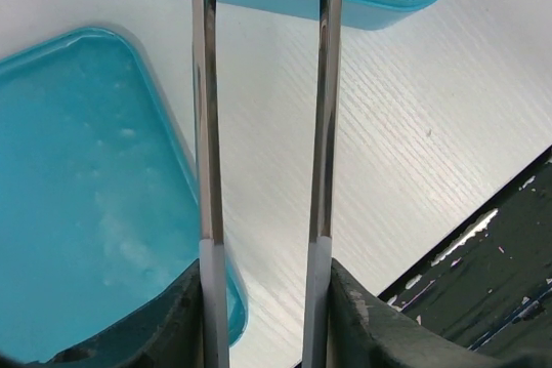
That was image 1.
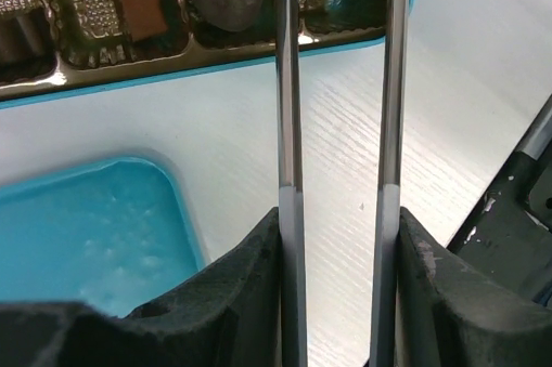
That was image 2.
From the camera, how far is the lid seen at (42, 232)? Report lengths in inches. 8.6 in
